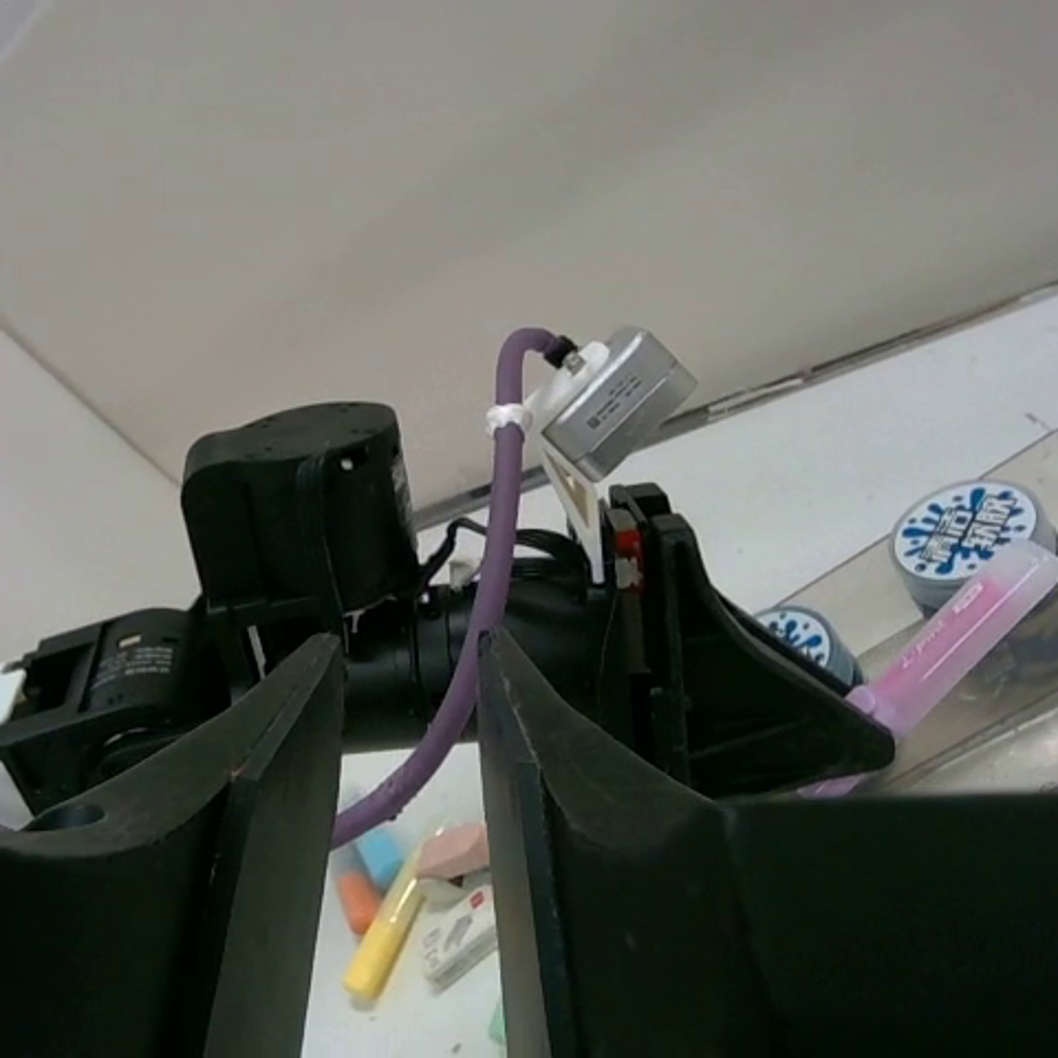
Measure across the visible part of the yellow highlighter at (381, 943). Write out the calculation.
Actual span ≈ 8.0 cm
Edge pixels: (356, 997), (416, 870)
Span in the image = √((416 − 356)² + (997 − 870)²) = 140 px
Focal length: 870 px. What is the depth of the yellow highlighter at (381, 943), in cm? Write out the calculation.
Depth = focal length × actual span ÷ span in the image = 870 × 8.0 ÷ 140 = 49.7 cm
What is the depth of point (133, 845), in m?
0.061
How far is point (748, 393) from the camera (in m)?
0.742
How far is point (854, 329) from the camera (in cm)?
68.0
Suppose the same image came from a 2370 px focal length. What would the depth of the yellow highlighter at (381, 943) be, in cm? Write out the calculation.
Depth = focal length × actual span ÷ span in the image = 2370 × 8.0 ÷ 140 = 135.4 cm
